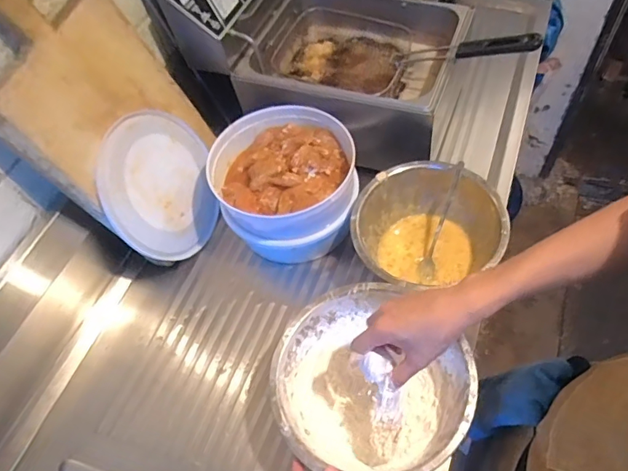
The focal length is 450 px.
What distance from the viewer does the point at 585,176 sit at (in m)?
1.696

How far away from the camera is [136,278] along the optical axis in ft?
2.474

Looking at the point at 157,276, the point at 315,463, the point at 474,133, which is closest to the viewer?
the point at 315,463

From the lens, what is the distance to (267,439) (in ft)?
1.917

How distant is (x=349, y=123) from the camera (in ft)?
2.508

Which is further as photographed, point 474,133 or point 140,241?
point 474,133

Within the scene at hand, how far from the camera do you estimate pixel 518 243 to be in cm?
156.5

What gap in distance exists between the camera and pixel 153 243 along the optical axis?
2.216 feet

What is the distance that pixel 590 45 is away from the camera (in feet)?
3.905

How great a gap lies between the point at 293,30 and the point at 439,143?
13.71 inches

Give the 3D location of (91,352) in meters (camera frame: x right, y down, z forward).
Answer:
(-0.331, 0.180, 0.717)

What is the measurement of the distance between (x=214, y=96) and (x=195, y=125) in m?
0.098

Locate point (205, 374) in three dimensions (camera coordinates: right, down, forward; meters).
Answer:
(-0.152, 0.200, 0.653)

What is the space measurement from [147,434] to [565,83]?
53.78 inches

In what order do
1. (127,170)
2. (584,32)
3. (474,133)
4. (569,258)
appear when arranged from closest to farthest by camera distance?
(569,258), (127,170), (474,133), (584,32)

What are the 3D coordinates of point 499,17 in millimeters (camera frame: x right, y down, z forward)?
(427, -494, 1031)

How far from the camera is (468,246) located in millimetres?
677

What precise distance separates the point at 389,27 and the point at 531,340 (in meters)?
1.015

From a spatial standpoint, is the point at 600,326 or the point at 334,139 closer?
the point at 334,139

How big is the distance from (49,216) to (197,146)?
0.229 meters

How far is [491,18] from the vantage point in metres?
1.037

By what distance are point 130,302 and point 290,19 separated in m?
0.550

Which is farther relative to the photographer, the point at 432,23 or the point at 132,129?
the point at 432,23
